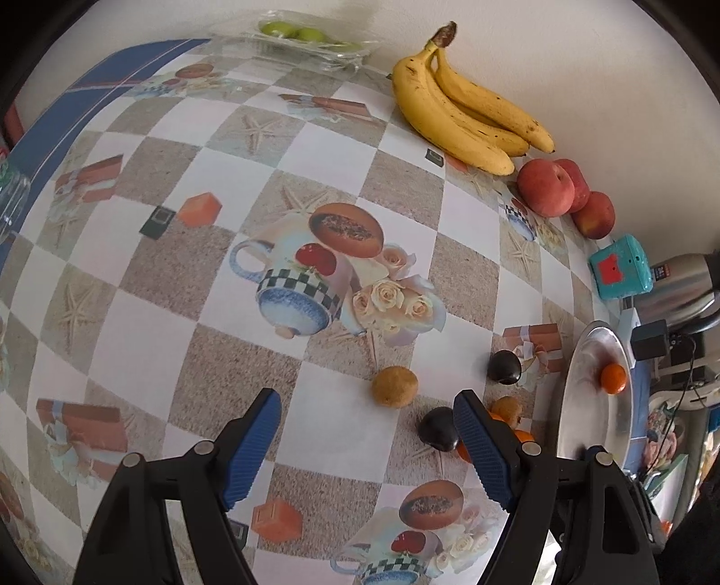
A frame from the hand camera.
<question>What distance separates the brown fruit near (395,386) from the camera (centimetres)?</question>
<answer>around 14.7 cm</answer>
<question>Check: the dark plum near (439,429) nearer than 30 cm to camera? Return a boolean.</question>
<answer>true</answer>
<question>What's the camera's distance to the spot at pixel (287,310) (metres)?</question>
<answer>around 0.158 m</answer>
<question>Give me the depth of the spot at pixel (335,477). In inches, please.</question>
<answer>around 5.6 in</answer>
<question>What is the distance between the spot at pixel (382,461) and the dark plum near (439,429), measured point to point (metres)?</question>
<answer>around 0.040 m</answer>
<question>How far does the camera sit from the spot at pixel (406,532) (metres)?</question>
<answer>around 0.144 m</answer>
